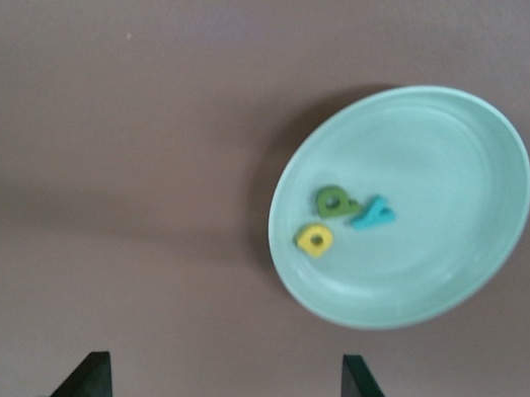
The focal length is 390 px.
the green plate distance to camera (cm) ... 29
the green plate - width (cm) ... 20
